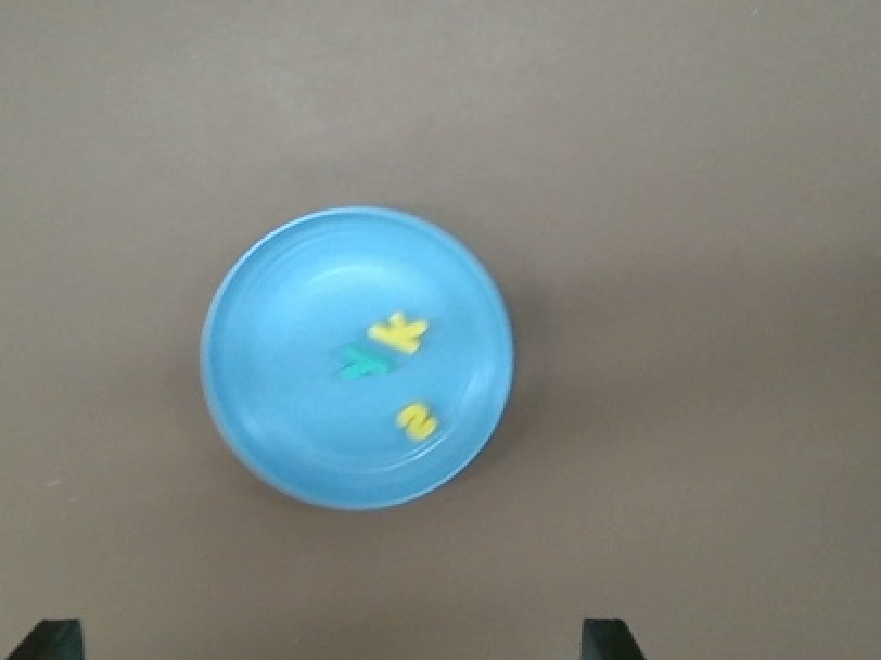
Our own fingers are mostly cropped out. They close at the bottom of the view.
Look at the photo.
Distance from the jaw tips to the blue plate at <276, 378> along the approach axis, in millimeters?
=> 393 mm.
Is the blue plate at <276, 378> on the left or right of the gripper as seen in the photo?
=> Left.
